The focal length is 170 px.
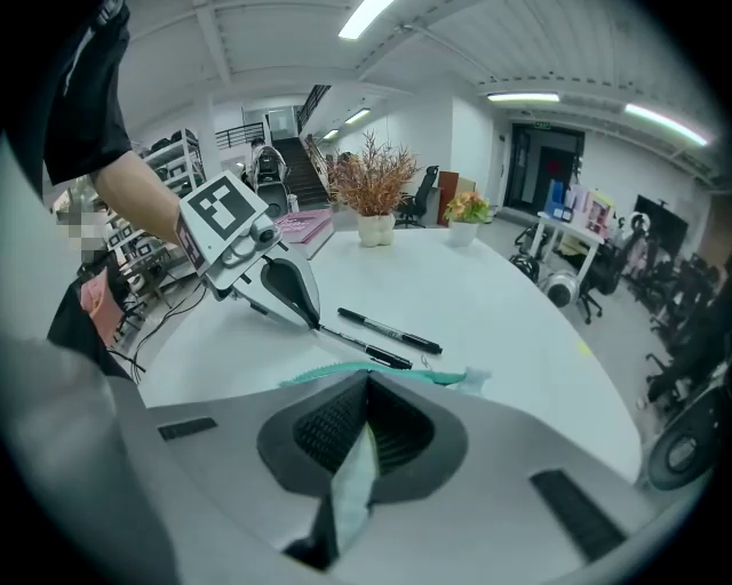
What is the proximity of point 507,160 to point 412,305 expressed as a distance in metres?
5.28

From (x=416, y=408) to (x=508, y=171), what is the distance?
5.55 m

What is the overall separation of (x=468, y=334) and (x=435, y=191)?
3223mm

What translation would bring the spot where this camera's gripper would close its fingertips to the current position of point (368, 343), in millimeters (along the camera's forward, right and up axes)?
(102, 8, -13)

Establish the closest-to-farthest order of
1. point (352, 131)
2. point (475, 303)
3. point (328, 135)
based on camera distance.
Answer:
point (475, 303) < point (352, 131) < point (328, 135)

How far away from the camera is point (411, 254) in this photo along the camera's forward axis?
1.315 ft

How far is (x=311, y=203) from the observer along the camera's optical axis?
456.4 cm

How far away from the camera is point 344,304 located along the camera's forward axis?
0.885 feet

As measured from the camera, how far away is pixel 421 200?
2584 mm

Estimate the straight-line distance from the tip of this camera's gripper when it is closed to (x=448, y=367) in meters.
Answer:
0.12

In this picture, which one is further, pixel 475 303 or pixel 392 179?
pixel 392 179

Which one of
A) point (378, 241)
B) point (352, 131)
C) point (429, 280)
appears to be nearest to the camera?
point (429, 280)

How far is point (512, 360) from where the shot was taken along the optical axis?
167mm

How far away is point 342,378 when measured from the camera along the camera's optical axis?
91 millimetres

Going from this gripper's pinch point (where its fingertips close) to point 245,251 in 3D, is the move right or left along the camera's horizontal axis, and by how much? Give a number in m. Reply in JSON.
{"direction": "left", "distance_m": 0.119}

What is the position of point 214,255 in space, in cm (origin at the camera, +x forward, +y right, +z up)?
(12.3, -13.7, 3.1)

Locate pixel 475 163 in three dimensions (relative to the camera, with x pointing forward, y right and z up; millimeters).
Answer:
(2586, 2060, 2433)

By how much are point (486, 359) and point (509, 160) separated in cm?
544.5

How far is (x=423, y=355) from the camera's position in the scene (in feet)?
0.62

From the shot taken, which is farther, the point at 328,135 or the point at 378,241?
the point at 328,135

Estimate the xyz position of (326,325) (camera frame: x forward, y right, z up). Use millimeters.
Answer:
(236, -59, -50)

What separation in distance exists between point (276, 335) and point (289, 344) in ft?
0.10

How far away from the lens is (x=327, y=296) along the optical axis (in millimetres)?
288

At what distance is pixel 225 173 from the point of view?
0.13m

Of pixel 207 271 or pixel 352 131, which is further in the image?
pixel 352 131

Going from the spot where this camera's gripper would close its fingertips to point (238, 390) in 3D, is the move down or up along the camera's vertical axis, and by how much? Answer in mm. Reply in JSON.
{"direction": "down", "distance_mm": 63}

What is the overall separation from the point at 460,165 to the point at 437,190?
0.69 m
